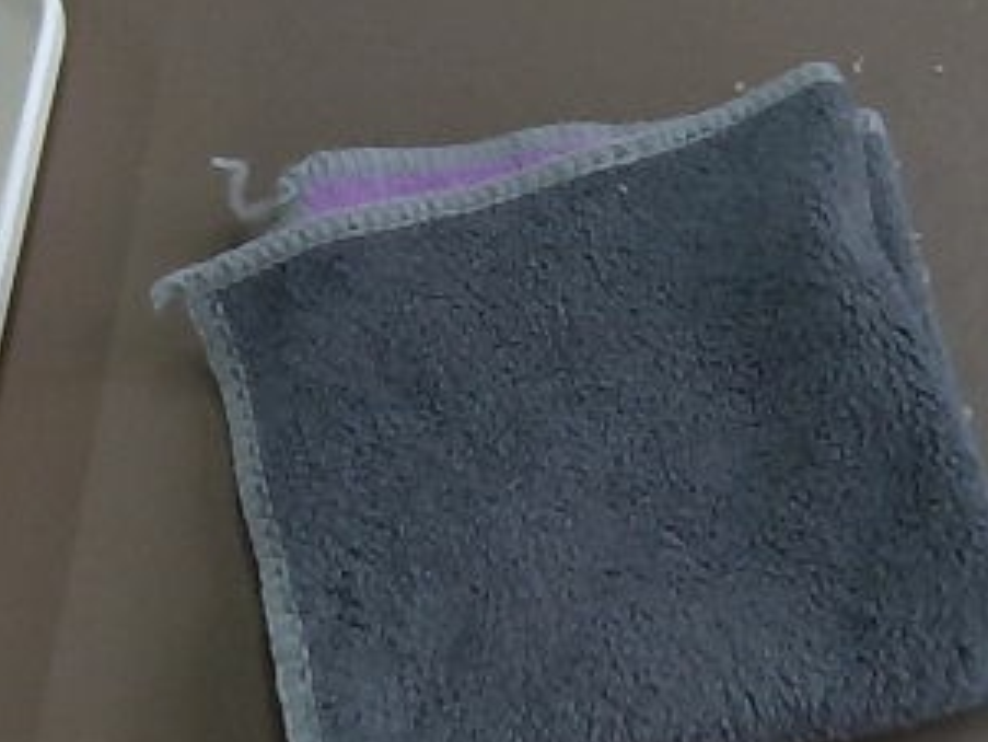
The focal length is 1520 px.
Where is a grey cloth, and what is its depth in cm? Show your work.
Pixel: (615, 497)
Edge pixels: (259, 562), (951, 368)
Size in pixels = √((951 − 259)² + (562 − 368)²) = 719 px
Physical size ≈ 12.3 cm
Depth = focal length × physical size ÷ size in pixels = 1520 × 12.3 ÷ 719 = 26.0 cm
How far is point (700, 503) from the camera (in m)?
0.257
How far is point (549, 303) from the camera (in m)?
0.274
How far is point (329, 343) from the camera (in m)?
0.275
